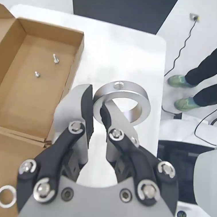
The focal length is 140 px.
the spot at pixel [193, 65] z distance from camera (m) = 1.42
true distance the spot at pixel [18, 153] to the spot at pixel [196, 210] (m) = 0.89
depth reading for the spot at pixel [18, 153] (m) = 0.34
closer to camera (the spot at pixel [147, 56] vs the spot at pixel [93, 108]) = spot at pixel [93, 108]
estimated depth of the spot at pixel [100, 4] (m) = 1.00
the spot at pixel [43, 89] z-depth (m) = 0.39
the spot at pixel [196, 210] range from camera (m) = 0.74
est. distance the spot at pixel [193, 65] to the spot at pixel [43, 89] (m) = 1.53
